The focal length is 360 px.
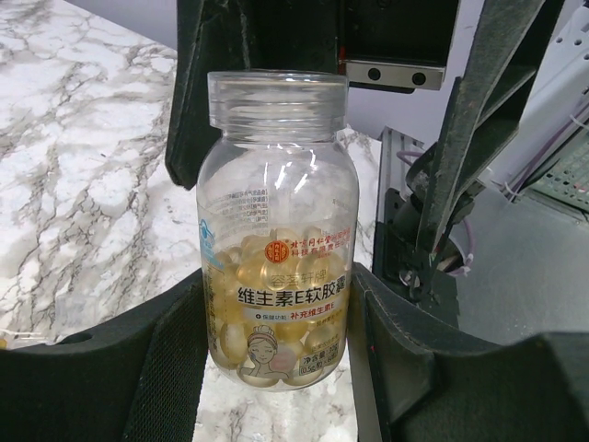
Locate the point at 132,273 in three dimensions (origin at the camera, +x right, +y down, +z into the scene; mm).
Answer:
(-164, 47, 355)

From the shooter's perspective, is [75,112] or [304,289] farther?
[75,112]

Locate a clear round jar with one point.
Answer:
(276,229)

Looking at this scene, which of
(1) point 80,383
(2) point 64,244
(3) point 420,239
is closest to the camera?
(1) point 80,383

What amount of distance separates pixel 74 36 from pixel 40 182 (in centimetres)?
36.2

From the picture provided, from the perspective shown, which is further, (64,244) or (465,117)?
(64,244)

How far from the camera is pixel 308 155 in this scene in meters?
0.09

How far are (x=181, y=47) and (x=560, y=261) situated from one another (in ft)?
2.48

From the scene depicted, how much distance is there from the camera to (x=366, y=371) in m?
0.10

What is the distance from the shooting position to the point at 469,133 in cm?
9.7

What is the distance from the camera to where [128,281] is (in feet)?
1.15

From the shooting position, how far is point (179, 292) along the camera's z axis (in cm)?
10.8

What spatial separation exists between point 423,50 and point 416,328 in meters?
0.13

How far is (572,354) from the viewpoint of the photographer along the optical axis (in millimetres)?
33

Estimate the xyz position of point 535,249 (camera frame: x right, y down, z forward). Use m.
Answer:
(0.434, 0.042, 0.653)

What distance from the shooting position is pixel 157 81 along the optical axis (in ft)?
1.96

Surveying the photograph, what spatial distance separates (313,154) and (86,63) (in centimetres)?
62.5

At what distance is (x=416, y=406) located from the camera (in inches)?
2.47
